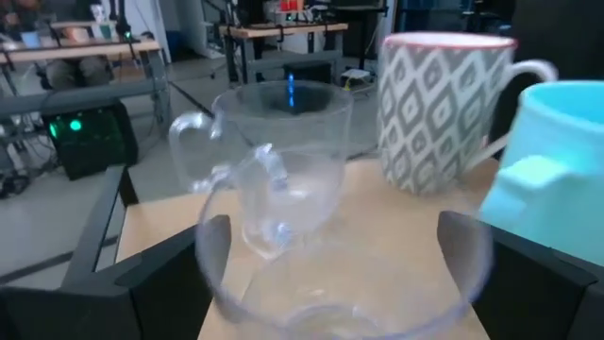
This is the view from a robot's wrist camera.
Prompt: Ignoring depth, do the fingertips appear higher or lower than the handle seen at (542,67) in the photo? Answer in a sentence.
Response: The fingertips are lower in the photo.

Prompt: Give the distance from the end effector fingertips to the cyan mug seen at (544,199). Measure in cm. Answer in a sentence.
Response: Right now, the cyan mug seen at (544,199) is 7.2 cm from the gripper tips.

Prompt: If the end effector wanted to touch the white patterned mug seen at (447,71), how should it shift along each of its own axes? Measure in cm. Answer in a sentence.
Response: The fingertips will meet the white patterned mug seen at (447,71) after a gripper-frame move of 7.2 cm to the right, 5.1 cm up and 8.8 cm forward.

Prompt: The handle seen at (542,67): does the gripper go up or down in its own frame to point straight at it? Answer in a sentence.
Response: In the tool frame, the vertical direction toward the handle seen at (542,67) is up.

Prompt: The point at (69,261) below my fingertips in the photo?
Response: Yes.

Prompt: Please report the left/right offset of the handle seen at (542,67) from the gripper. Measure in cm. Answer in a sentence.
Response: The arm's lateral step to align the jaws with the handle seen at (542,67) is 12.7 cm to the right.

